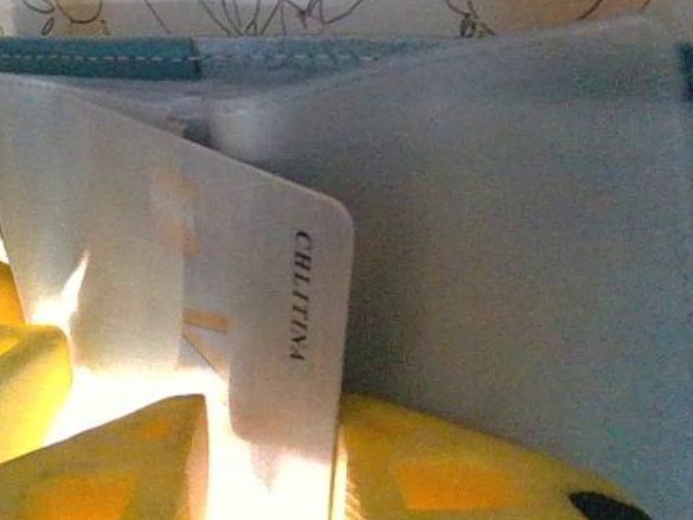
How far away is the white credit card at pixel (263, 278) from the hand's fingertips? Approx. 0.026 meters.
